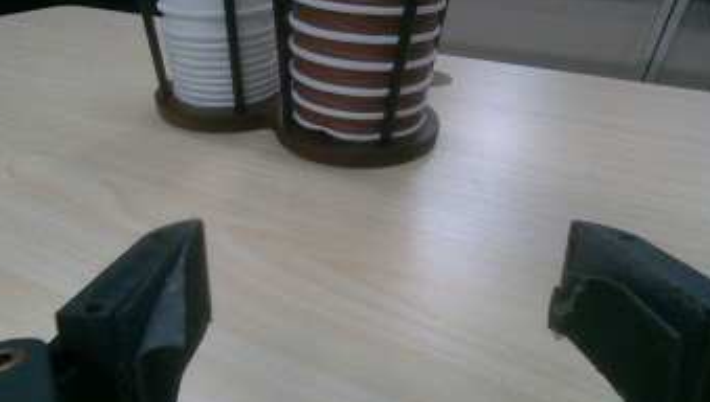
[INFO] far object point (181, 84) vs point (595, 42): point (595, 42)
[INFO] point (463, 99) camera distance (cm): 36.6
[INFO] true distance point (614, 348) to point (262, 220) (cm): 16.8
